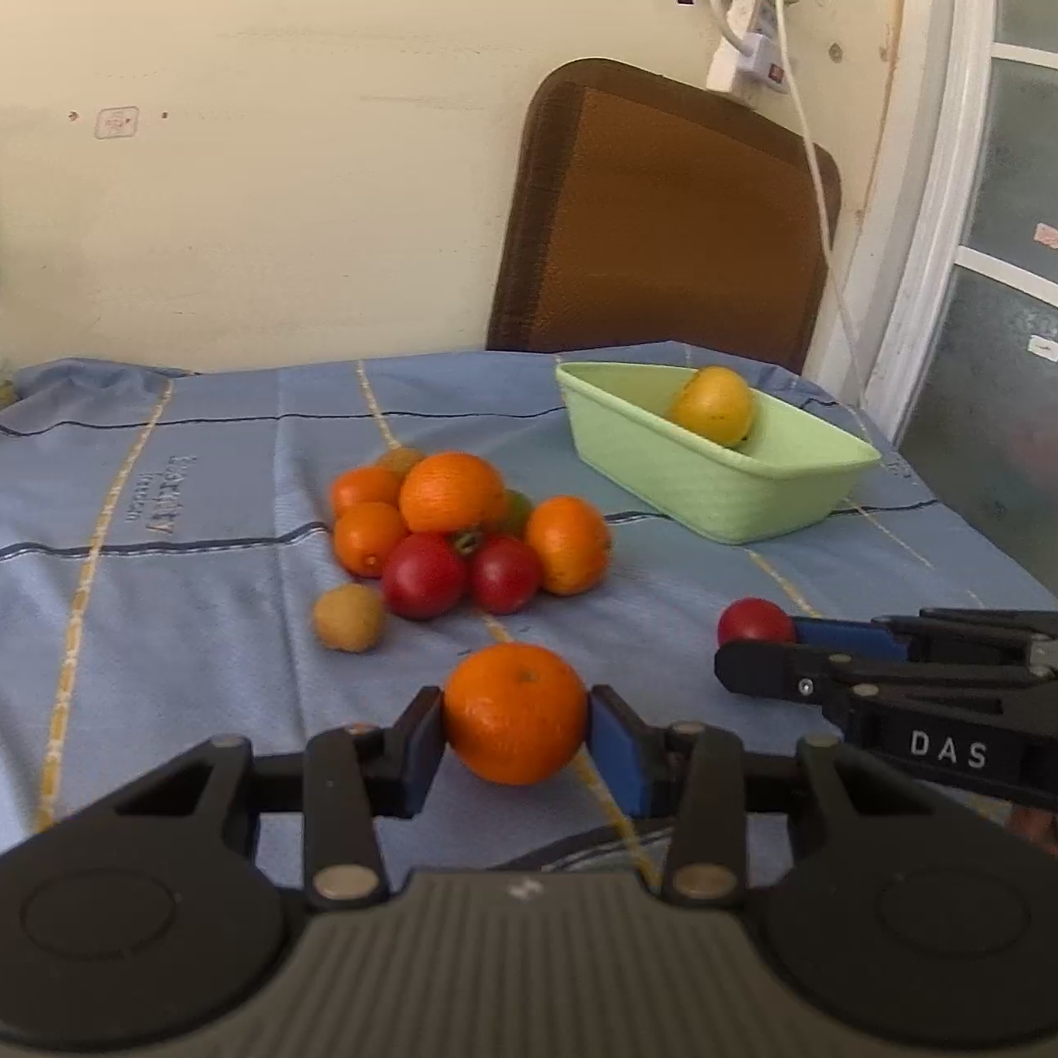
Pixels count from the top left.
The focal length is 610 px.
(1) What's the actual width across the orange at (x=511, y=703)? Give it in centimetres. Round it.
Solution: Approx. 3 cm
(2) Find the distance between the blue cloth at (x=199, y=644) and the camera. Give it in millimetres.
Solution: Approx. 182 mm
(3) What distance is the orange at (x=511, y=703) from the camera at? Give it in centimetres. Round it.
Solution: Approx. 13 cm
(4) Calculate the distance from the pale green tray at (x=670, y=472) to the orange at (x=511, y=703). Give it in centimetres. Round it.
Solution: Approx. 20 cm
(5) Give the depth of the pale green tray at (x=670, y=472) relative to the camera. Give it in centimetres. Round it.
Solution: Approx. 30 cm
